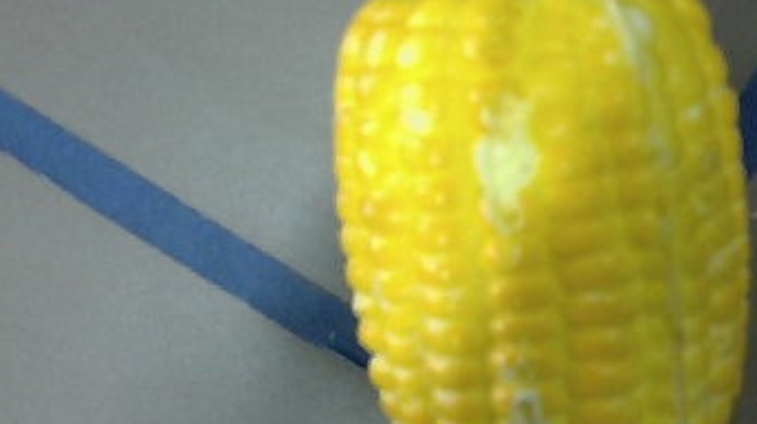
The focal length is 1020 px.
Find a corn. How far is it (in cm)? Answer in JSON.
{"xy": [544, 190], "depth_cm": 10.6}
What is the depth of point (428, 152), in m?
0.108
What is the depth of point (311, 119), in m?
0.185
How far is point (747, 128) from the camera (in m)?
0.184
